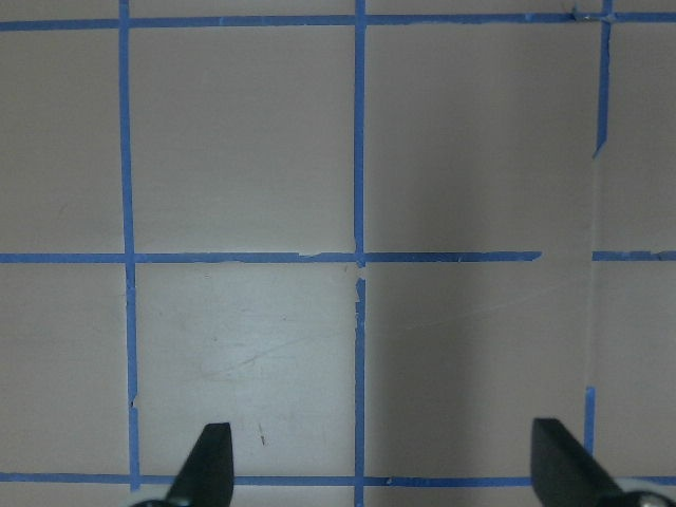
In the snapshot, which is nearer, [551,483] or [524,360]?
[551,483]

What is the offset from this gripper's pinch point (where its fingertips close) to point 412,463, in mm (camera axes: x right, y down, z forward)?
(63, 162, 357)

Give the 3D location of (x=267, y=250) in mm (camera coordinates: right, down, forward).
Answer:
(-75, -5, 506)

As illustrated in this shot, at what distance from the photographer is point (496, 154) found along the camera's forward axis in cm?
49.5

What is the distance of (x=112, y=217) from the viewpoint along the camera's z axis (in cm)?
50.7

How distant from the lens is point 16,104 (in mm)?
502

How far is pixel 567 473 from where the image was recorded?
0.396 feet

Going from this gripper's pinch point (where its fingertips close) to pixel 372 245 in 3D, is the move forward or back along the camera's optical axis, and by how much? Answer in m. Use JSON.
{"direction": "forward", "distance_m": 0.343}

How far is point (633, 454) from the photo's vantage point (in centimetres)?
51.1

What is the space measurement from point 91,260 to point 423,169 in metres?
0.355

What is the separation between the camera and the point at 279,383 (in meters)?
0.514

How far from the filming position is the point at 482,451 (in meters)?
0.514

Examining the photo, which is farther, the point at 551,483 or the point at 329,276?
the point at 329,276

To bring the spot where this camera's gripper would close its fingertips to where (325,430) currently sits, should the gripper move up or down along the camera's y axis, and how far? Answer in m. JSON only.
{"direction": "down", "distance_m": 0.127}

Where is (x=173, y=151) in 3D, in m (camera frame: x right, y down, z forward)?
(-0.171, -0.106, 0.501)

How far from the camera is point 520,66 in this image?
0.489m

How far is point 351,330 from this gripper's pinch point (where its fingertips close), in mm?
349

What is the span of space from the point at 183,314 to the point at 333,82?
11.16 inches

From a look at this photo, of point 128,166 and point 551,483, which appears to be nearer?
point 551,483

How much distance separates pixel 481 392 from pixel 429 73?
331 mm

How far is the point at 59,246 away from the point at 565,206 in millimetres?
522

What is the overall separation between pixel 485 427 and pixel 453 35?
0.402m

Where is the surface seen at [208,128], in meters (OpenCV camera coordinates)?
(-0.135, -0.130, 0.499)

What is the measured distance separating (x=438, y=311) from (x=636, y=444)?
251 millimetres

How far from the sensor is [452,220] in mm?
500
